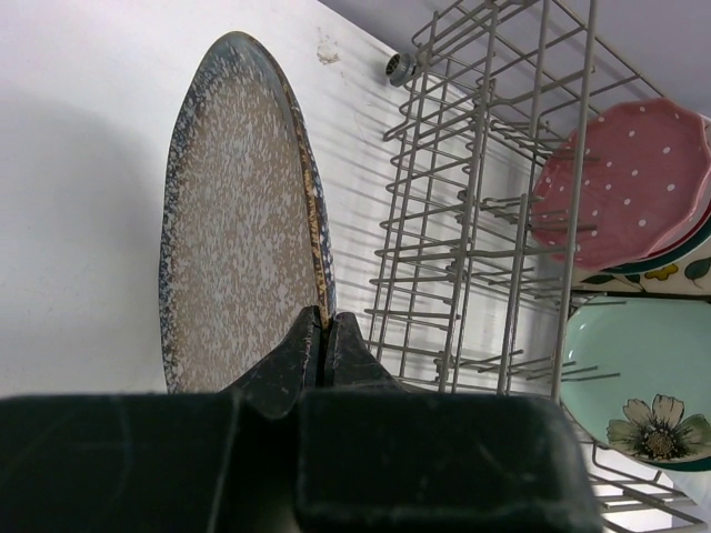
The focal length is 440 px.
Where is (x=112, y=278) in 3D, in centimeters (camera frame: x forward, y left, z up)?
(34.3, 18.5, -0.6)

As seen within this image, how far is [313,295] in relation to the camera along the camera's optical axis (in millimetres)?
149

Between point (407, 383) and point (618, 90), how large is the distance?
0.422m

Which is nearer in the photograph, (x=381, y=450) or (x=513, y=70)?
(x=381, y=450)

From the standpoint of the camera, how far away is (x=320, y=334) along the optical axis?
118 mm

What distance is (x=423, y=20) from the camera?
18.23 inches

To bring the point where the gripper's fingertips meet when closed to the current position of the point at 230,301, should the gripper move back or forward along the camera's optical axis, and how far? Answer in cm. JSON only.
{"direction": "forward", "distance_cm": 6.7}

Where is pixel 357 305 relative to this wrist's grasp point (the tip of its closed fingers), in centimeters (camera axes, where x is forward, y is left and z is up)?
(30.9, -1.6, -2.0)

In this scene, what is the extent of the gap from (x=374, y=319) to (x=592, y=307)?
11.68 inches

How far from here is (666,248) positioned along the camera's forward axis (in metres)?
0.473

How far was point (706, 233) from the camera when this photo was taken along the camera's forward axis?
43.7 centimetres

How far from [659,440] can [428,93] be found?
0.471 metres

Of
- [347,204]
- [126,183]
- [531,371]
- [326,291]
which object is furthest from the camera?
[531,371]

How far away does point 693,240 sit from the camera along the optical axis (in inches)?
17.56

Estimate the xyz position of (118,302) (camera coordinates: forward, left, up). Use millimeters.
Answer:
(343, 181, -25)

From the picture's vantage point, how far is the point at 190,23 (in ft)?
1.265

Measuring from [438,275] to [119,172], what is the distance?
328 millimetres

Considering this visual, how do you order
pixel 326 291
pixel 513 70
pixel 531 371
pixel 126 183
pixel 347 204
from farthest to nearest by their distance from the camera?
pixel 531 371, pixel 513 70, pixel 347 204, pixel 126 183, pixel 326 291

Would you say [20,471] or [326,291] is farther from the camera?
[326,291]

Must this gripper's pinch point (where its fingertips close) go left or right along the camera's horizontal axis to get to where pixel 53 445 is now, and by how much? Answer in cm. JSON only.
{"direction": "left", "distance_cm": 1.6}

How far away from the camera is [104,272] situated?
1.117 feet

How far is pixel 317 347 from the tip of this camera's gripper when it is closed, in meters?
0.041

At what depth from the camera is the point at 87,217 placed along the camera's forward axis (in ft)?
1.104

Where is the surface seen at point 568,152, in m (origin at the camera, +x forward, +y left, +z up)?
(0.537, -0.274, 0.146)

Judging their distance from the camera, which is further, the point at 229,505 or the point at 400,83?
the point at 400,83

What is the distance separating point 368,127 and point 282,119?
1.068 ft

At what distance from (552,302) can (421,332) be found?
221 mm
